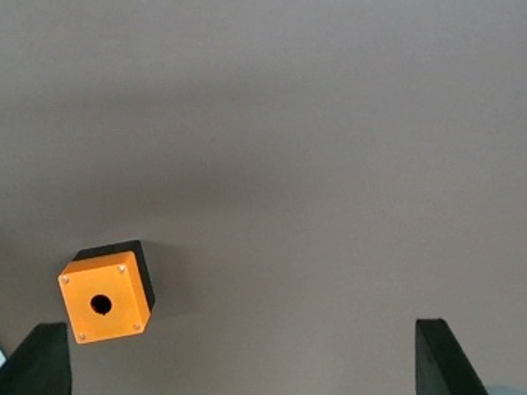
Looking at the picture, what's the actual width of the orange box? (Unit: inches) Tell me briefly.
It measures about 3.5 inches.
What is the distance between the camera and the orange box? (Unit: inches) Tell me briefly.
23.7 inches or so.
